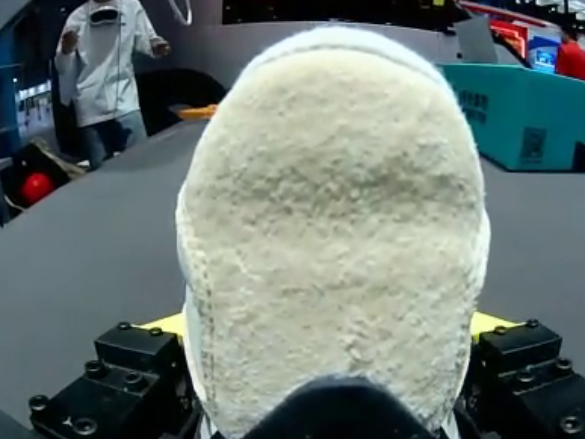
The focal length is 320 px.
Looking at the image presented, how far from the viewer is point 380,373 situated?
0.054 meters

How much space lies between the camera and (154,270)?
203 millimetres

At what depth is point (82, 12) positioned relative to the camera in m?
1.203

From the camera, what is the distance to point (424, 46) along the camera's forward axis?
7.114 feet

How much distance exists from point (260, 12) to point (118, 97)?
143.6 cm

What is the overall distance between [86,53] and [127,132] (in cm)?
50.9

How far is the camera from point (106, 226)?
0.865 ft

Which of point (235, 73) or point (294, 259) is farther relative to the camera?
point (235, 73)

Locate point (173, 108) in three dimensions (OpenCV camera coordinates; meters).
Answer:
(-1.043, -0.927, 2.498)

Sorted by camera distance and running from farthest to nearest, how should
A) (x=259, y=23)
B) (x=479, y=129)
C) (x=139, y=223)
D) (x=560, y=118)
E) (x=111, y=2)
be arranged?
(x=259, y=23) → (x=111, y=2) → (x=479, y=129) → (x=560, y=118) → (x=139, y=223)

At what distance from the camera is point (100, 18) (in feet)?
4.103

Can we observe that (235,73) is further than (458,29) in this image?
Yes

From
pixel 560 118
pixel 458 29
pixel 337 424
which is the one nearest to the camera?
pixel 337 424

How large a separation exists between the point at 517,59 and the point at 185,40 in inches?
115.05

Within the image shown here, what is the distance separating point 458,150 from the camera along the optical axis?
5.3cm

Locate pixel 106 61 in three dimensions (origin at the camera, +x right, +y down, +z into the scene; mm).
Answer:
(-999, -791, 1323)

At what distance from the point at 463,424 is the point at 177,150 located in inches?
20.65

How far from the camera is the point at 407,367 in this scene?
5.4 centimetres

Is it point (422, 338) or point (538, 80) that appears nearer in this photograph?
point (422, 338)

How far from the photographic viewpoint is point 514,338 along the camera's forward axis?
6.6cm

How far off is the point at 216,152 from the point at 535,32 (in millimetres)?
6117

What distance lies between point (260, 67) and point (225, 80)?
263.9cm

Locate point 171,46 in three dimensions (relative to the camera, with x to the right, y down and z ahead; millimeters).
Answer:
(-1072, -1442, 2312)
